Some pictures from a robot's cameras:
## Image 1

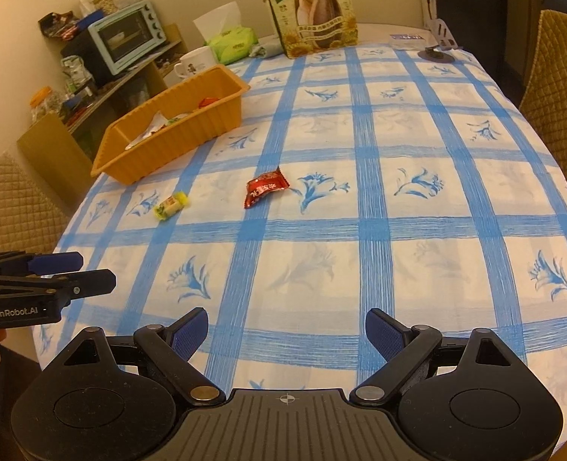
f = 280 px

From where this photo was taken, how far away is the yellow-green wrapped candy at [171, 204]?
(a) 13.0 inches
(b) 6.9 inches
(a) 13.0 inches
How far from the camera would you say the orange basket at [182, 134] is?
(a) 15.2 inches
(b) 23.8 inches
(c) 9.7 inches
(a) 15.2 inches
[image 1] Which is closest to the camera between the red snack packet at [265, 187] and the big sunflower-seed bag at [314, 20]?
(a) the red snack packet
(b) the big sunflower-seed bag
(a) the red snack packet
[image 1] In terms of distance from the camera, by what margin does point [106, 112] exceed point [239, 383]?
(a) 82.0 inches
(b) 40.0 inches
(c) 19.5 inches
(b) 40.0 inches
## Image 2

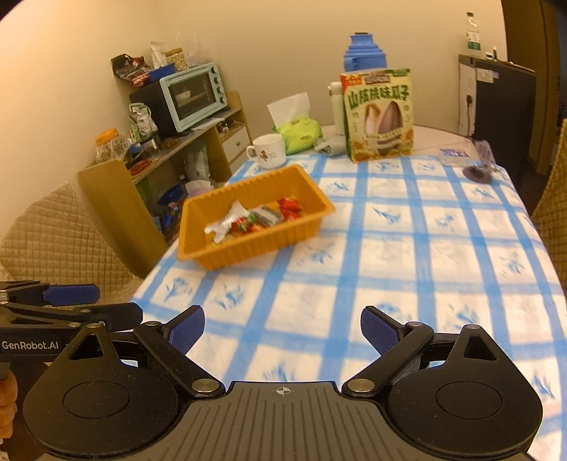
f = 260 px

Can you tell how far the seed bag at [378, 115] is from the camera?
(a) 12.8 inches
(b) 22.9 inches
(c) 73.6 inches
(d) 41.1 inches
(b) 22.9 inches
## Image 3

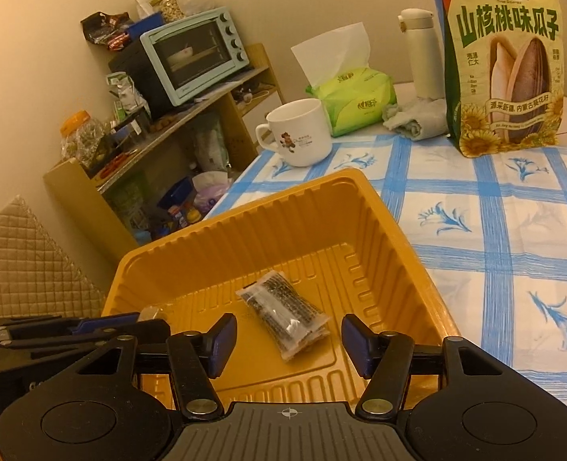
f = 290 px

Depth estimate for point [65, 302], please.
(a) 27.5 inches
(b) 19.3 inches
(a) 27.5 inches
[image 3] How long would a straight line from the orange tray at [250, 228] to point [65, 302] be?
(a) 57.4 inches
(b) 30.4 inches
(b) 30.4 inches
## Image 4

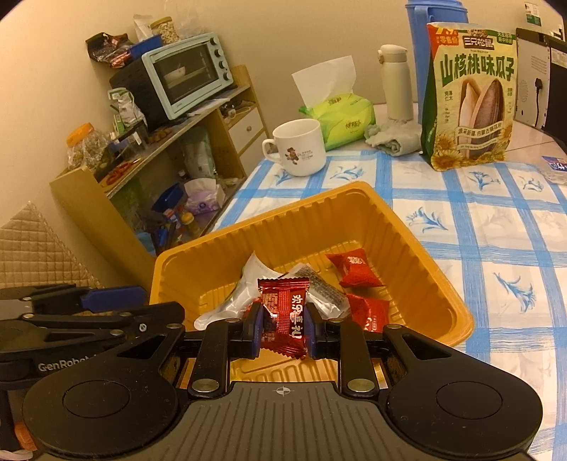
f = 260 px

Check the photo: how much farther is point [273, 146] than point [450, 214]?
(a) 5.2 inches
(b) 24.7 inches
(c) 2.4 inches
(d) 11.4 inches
(a) 5.2 inches
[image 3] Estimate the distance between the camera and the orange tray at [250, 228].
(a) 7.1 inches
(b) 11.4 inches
(b) 11.4 inches
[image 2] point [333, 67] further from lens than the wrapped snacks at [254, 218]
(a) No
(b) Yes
(b) Yes
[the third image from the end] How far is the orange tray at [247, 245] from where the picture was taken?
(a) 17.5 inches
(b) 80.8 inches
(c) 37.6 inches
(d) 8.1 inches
(a) 17.5 inches
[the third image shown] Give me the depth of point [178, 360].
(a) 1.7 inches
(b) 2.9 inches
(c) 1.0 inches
(b) 2.9 inches
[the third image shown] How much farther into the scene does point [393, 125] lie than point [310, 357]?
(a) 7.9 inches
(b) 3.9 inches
(a) 7.9 inches
